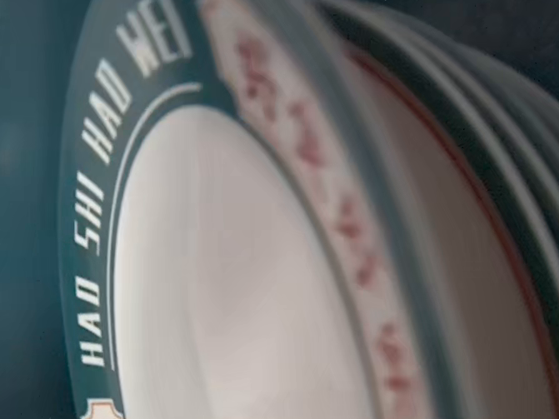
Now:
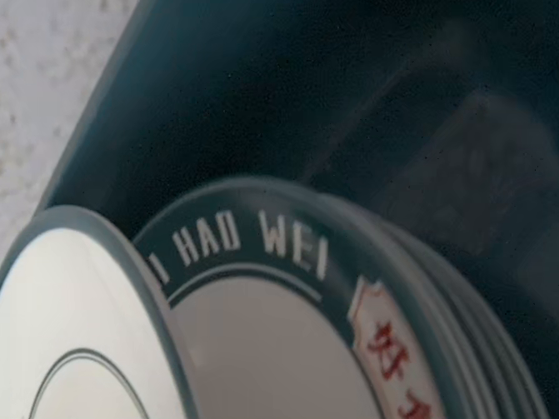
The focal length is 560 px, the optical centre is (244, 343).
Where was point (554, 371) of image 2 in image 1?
out of view
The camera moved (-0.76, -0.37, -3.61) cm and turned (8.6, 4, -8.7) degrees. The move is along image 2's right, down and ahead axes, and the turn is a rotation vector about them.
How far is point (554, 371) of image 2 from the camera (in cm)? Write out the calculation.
Match in image 1: out of view, so can't triangulate
Depth ≈ 13.5 cm
